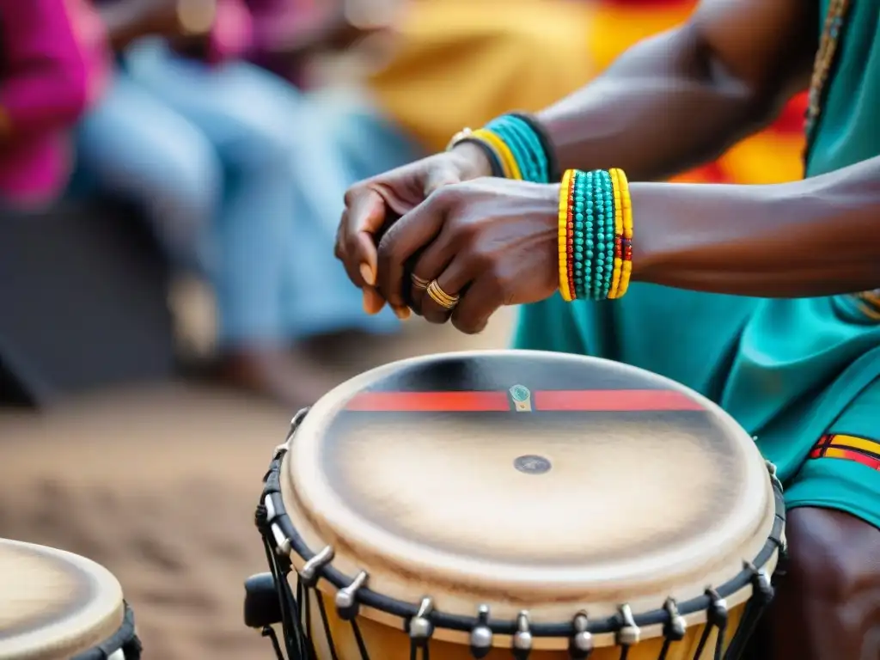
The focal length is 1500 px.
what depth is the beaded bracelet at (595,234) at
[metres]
0.910m
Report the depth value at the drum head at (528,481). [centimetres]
86.7cm
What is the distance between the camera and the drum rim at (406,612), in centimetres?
79.8cm
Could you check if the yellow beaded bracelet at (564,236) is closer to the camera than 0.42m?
no
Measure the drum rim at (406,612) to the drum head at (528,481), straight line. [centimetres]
11.7cm
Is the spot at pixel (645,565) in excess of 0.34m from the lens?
yes
